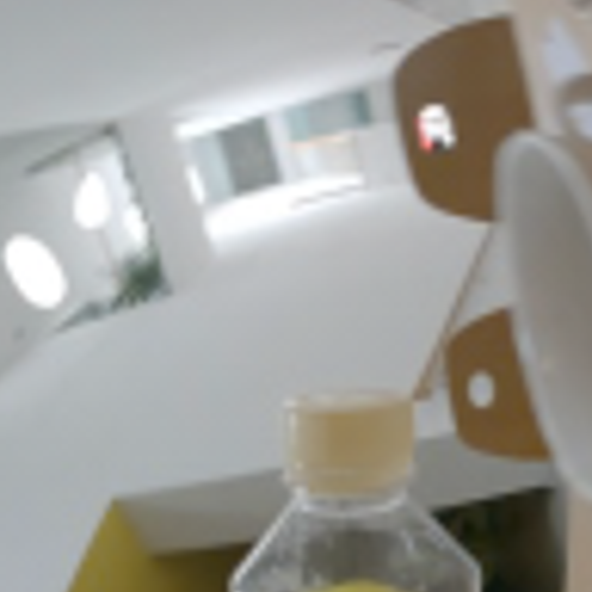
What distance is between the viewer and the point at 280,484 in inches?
138.30

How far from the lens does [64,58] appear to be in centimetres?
352.7

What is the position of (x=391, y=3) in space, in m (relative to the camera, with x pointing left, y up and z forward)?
(-0.751, 2.706, 4.305)

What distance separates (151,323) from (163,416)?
2737 millimetres

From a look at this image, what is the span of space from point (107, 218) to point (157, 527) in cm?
633.7

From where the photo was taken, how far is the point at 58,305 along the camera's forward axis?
8.936 m

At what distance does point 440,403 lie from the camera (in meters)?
3.582

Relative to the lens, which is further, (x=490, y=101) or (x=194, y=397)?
(x=194, y=397)

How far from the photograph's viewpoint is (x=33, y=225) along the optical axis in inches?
335.56

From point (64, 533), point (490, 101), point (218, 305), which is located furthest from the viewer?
point (218, 305)

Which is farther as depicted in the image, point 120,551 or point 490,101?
point 120,551

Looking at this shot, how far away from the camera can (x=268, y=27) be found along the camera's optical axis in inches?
172.13

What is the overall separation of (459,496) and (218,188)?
732.4cm

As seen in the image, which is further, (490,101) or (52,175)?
(52,175)

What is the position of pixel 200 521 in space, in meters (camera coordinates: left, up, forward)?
(0.732, -1.602, 3.661)

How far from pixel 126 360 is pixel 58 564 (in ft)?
10.603

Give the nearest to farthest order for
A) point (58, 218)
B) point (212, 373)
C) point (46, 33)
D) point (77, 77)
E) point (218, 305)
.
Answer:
1. point (46, 33)
2. point (77, 77)
3. point (212, 373)
4. point (218, 305)
5. point (58, 218)

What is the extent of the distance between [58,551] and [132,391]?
87.22 inches

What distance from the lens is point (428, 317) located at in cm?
473.0

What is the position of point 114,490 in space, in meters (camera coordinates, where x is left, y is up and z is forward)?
(1.411, -1.393, 3.735)

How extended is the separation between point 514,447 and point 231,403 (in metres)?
3.608

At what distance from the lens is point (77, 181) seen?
9281mm

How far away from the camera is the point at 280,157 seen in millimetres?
9134
